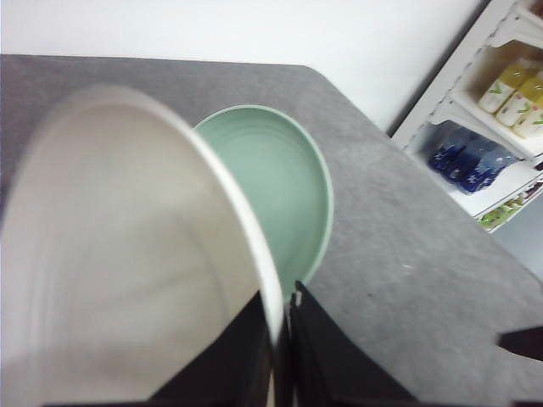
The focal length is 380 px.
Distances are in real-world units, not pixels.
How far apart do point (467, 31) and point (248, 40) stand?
2.755 feet

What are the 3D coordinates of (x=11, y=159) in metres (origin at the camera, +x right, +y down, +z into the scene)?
(-0.293, -0.047, 0.418)

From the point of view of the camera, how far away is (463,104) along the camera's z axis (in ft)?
4.358

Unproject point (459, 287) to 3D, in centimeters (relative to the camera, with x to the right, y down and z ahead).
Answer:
(27.1, 12.9, 59.4)

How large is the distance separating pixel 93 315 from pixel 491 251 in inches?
27.68

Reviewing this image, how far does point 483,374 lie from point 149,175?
0.503m

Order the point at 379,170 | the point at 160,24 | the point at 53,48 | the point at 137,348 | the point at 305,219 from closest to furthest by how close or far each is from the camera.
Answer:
the point at 137,348, the point at 305,219, the point at 53,48, the point at 160,24, the point at 379,170

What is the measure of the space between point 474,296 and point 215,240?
559 millimetres

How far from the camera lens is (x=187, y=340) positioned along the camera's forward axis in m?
0.158

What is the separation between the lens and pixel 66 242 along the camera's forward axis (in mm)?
196

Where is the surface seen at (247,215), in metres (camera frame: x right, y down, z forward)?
(-0.013, 0.005, 0.142)

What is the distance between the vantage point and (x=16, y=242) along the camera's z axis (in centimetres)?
19.6

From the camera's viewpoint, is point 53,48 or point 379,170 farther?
point 379,170

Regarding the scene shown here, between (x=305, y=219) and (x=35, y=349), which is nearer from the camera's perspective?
(x=35, y=349)

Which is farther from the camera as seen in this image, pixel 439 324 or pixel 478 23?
pixel 478 23

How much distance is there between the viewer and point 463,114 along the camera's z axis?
134.6cm

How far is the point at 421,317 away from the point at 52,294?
1.491 ft

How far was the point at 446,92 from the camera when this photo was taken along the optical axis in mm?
1325

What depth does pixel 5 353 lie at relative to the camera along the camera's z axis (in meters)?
0.183

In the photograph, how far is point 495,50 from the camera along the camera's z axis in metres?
1.259

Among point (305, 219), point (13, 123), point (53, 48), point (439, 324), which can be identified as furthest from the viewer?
point (53, 48)

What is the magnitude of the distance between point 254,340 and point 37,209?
16.6 centimetres

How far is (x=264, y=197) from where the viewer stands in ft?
1.233
